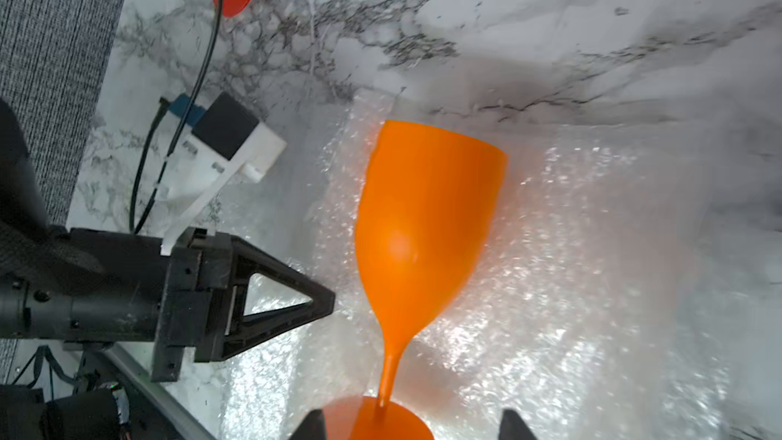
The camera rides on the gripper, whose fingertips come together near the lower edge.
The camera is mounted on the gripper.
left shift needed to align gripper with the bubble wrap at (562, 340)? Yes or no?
no
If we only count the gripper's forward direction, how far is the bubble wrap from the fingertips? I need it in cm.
11.9
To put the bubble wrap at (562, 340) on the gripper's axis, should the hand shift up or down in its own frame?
down
